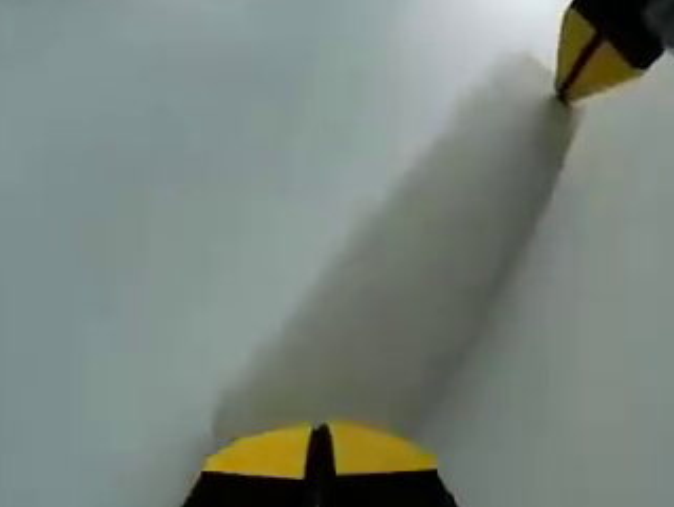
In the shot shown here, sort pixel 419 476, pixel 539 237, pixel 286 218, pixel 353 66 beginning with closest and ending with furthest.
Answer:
1. pixel 419 476
2. pixel 286 218
3. pixel 539 237
4. pixel 353 66

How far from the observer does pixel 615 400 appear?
0.178 meters

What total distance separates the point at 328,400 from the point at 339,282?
0.047 meters

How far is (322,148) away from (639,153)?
0.724 feet

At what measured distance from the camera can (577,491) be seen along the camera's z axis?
158 millimetres

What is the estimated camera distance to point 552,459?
0.163m

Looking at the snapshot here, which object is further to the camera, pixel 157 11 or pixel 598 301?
pixel 157 11

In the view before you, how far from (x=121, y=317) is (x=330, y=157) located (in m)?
0.114

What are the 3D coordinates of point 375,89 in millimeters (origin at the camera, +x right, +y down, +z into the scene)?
(20, -85, 221)

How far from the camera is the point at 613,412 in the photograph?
0.575ft

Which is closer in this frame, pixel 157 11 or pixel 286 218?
pixel 286 218

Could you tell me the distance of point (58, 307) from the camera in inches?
5.97

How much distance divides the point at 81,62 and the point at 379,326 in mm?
204

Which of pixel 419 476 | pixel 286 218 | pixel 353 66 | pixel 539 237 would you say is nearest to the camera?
pixel 419 476

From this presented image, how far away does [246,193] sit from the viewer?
0.186 meters

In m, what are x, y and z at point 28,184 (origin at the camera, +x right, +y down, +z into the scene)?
(-0.141, -0.029, 0.167)

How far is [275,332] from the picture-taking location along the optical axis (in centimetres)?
16.6

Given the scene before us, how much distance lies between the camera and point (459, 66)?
0.243 metres

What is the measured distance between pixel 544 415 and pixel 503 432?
0.022 metres

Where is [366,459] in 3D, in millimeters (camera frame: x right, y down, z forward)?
(7, 47, 94)

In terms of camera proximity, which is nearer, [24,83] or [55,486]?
[55,486]

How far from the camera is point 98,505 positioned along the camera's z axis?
12.7 cm

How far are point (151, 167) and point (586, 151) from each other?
9.52 inches
